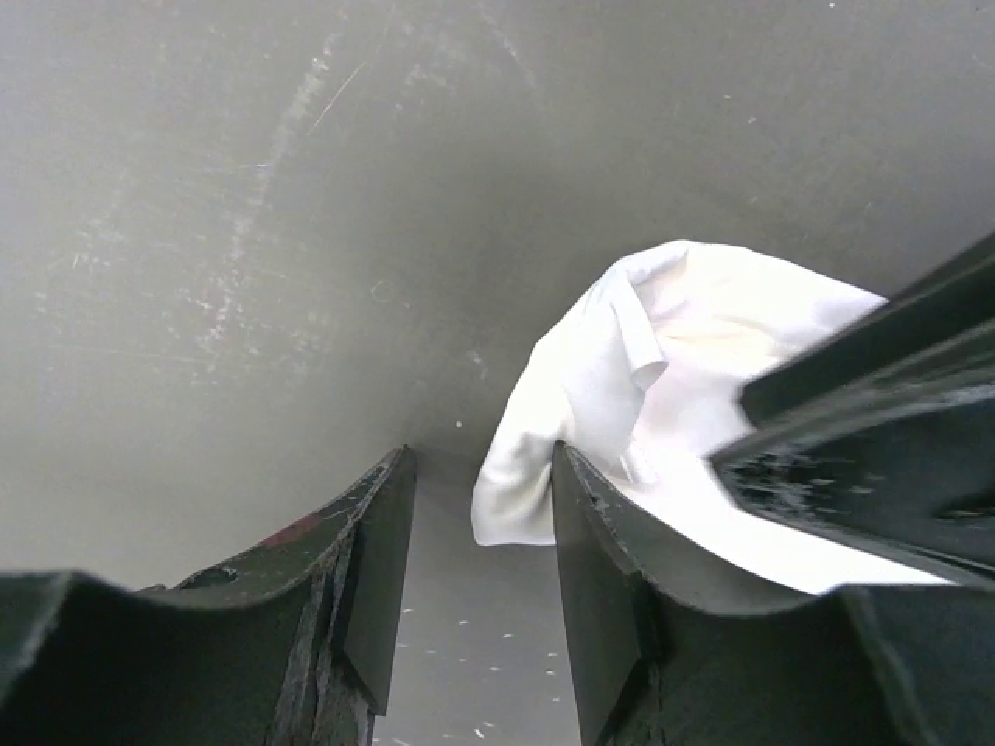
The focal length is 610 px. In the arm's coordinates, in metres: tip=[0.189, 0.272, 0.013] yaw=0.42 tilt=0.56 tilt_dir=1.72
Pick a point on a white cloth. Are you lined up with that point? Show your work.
White cloth: at (633, 381)
Where the gripper would land: (482, 460)
Gap right in the picture: about 0.035 m
Gap up in the picture: about 0.019 m
Picture right, in the arm's axes = (cos(yaw), sin(yaw)) = (cos(0.42), sin(0.42)) = (0.913, 0.408)
Picture up, in the arm's axes = (-sin(yaw), cos(yaw)) = (-0.408, 0.913)
Move = gap right * picture right + gap up * picture up = 0.035 * (0.913, 0.408) + 0.019 * (-0.408, 0.913) = (0.024, 0.032) m
Target = tip + move = (0.189, 0.272) + (0.024, 0.032) = (0.213, 0.304) m
Length of the move = sqrt(0.024^2 + 0.032^2) = 0.040 m
Lined up (within 0.02 m)? 0.040 >= 0.02, so no
